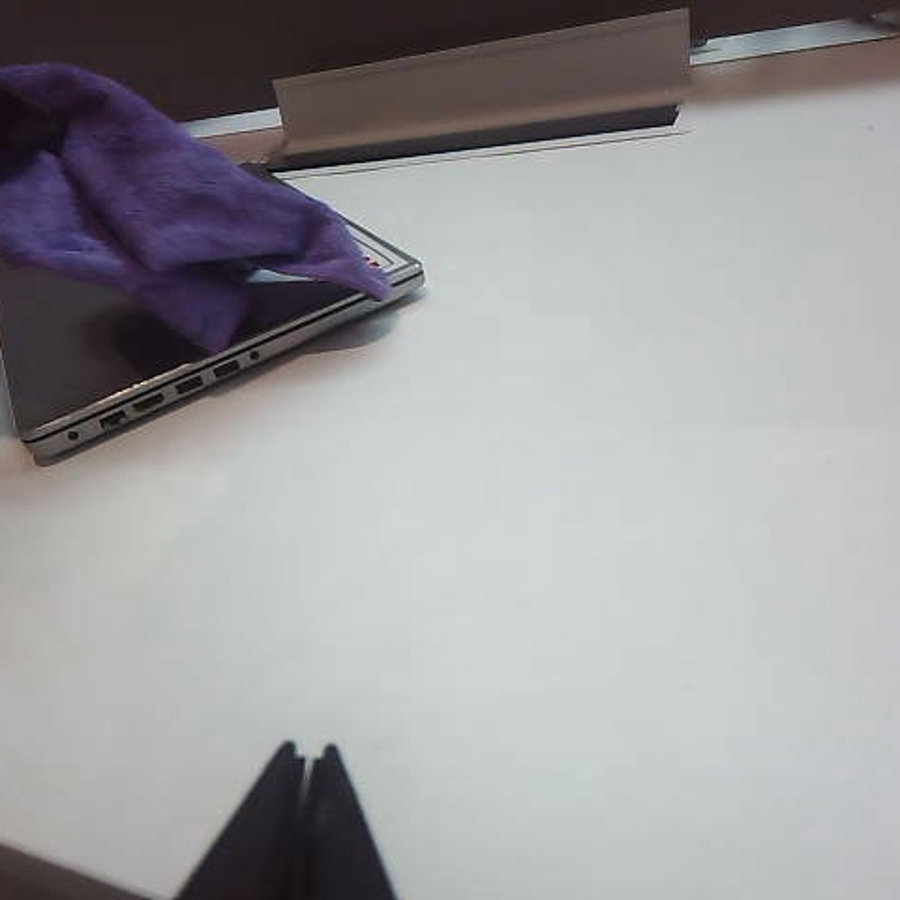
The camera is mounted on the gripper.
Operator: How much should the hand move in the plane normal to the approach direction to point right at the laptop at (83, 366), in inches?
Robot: Left 6.5 in and down 4.9 in.
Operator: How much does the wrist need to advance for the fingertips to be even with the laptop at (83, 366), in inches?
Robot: 13.9 in.
